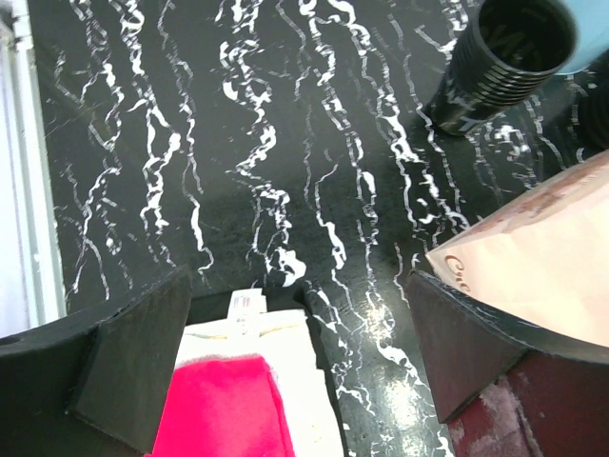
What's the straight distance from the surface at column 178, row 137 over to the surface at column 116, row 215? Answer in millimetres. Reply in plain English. 110 mm or so.
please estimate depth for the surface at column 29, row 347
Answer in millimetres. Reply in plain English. 67 mm, roughly.
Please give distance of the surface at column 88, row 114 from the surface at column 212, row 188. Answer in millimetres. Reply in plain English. It comes to 170 mm.
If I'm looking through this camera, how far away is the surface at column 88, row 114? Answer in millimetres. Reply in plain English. The surface at column 88, row 114 sits about 422 mm away.
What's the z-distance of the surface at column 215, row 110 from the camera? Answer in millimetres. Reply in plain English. Depth: 430 mm.
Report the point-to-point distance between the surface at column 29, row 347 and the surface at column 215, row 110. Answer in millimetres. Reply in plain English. approx 401 mm
